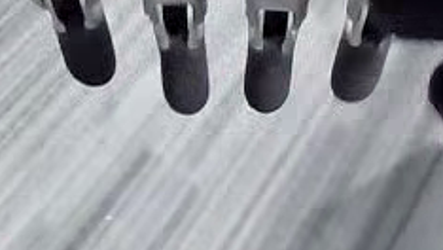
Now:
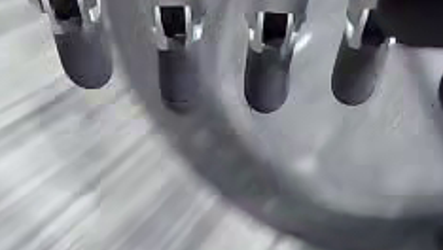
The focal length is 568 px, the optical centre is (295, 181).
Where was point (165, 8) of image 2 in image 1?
on the gripper
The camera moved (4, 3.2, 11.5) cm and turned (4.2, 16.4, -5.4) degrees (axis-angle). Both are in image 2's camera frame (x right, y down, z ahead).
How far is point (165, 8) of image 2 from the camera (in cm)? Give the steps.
In image 1: it moves with the camera, so can't triangulate
Estimated depth ≈ 14.2 cm
